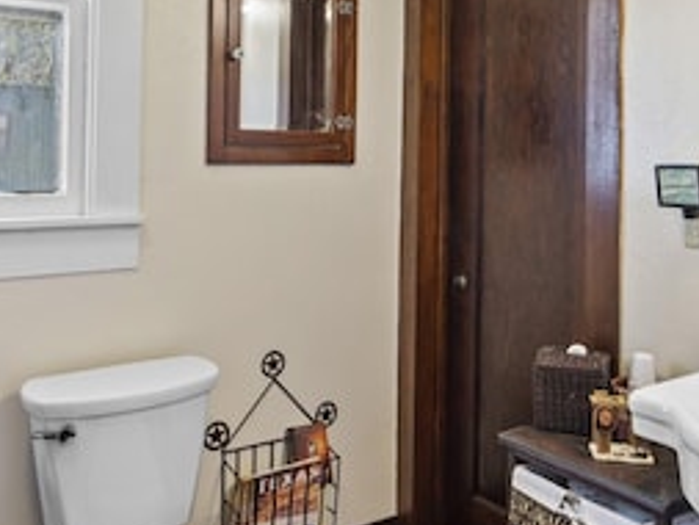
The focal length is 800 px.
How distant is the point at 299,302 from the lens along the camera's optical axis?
2.33 m

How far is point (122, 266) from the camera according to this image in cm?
202

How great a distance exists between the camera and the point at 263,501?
7.38 ft

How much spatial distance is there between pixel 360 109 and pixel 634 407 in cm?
127

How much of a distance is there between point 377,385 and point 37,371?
1.02 m

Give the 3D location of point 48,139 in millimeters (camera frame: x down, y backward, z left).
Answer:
(-309, -1955, 745)

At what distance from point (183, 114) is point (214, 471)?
96cm

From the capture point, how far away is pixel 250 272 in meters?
2.23

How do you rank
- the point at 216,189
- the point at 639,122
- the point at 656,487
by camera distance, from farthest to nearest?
1. the point at 216,189
2. the point at 639,122
3. the point at 656,487

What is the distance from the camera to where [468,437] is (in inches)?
98.2

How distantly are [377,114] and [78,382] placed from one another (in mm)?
1152

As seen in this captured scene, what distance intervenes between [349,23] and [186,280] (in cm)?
89

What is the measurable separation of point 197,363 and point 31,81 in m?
0.80

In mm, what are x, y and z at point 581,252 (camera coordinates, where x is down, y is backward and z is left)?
(-32, -2069, -601)

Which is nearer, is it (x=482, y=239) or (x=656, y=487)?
(x=656, y=487)

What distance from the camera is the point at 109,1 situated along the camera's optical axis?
191 centimetres

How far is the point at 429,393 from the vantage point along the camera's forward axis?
2513 mm

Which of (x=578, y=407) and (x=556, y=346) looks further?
(x=556, y=346)

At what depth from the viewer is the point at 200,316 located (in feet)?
7.07

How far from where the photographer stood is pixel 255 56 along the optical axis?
7.15ft

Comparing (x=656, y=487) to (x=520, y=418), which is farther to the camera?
(x=520, y=418)

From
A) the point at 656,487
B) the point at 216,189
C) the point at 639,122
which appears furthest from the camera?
the point at 216,189

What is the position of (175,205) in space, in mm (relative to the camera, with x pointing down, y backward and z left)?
(-155, -2085, 456)
